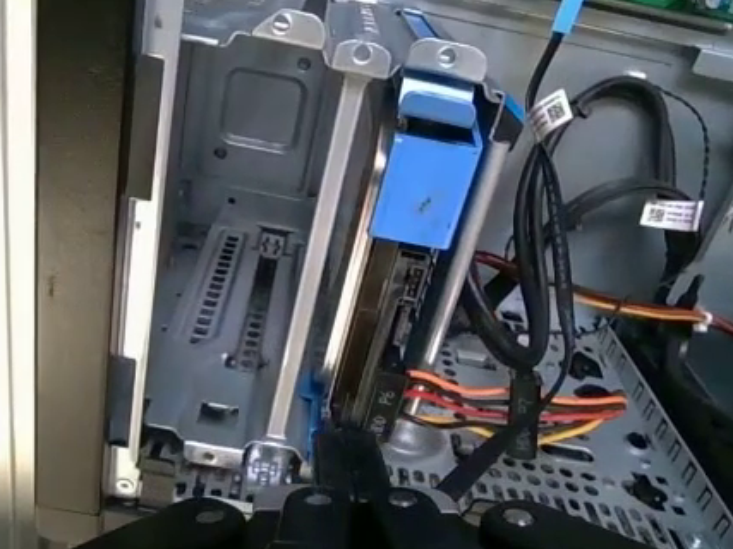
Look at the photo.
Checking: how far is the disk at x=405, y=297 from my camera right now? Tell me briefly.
About 7.2 in.
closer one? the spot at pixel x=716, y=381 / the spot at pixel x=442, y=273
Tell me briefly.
The spot at pixel x=442, y=273 is closer to the camera.
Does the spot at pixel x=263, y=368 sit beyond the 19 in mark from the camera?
No
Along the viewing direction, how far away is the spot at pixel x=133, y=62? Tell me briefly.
Estimated at 5.3 in.
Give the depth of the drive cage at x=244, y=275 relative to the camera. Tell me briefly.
Close to 11.3 in.
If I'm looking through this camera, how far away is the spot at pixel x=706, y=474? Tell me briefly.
It's roughly 10.3 in from the lens.
